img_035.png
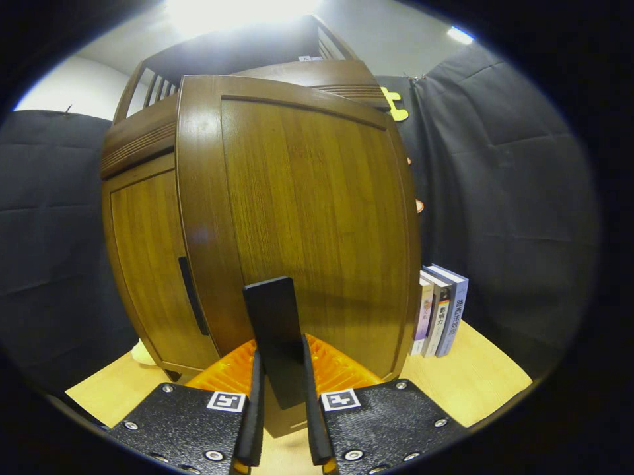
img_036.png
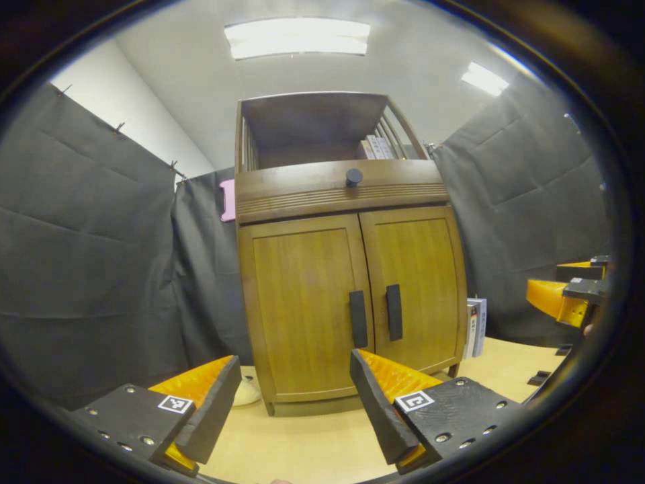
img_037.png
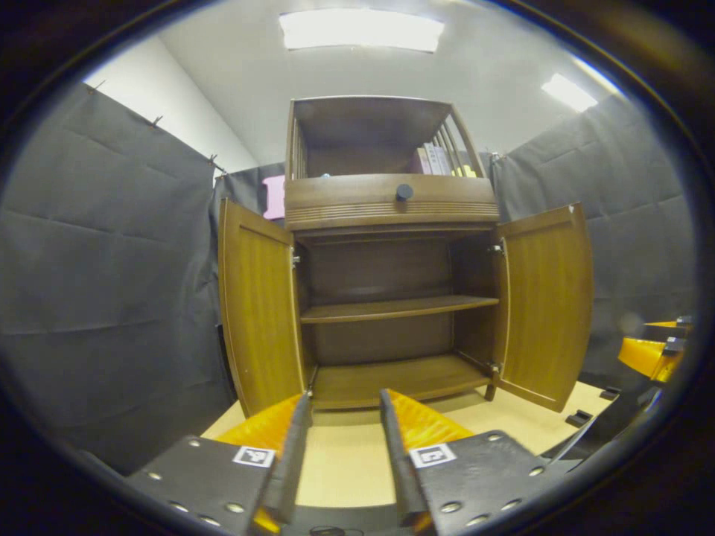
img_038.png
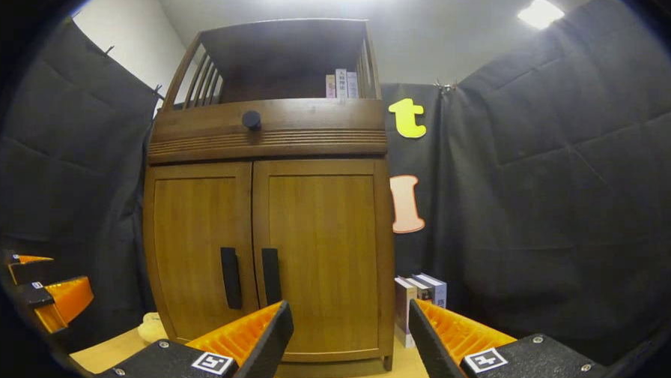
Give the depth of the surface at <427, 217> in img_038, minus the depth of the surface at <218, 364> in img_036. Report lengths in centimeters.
107.9 centimetres
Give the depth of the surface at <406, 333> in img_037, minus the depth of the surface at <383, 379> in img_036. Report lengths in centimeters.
92.8 centimetres
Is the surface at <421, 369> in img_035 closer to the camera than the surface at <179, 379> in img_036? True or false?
false
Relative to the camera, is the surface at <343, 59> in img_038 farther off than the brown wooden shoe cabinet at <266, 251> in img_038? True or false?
true
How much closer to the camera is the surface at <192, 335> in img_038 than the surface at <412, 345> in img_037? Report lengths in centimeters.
63.7 centimetres
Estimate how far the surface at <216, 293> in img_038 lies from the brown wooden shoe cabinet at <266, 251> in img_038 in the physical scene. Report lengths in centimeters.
roughly 16.9 centimetres
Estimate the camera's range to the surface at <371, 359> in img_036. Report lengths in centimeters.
roughly 12.2 centimetres
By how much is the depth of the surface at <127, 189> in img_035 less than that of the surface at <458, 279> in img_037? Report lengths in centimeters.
70.0 centimetres
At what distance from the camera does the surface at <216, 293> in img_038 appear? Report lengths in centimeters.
roughly 41.4 centimetres
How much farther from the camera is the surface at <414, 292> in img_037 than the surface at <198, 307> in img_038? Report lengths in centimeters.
61.2 centimetres
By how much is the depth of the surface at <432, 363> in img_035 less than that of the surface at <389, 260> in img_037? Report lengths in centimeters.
58.7 centimetres
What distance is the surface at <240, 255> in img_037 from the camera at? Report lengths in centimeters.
roughly 37.7 centimetres
